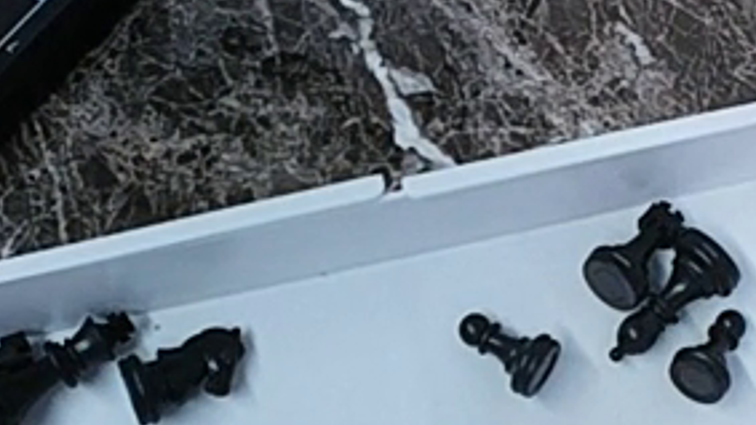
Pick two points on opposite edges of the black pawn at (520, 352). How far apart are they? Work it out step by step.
True size ≈ 2.2 cm
Opposite edges: (484, 316), (547, 379)
Size in pixels = √((547 - 484)² + (379 - 316)²) = 89 px
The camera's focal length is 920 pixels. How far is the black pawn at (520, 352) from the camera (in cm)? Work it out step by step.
Distance = focal length · true size / size in pixels = 920 · 2.2 / 89 = 22.7 cm
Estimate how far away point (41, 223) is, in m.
0.252
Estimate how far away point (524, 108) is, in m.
0.248
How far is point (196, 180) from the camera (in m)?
0.251
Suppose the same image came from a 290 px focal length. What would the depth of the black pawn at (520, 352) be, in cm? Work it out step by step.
Distance = focal length · true size / size in pixels = 290 · 2.2 / 89 = 7.2 cm
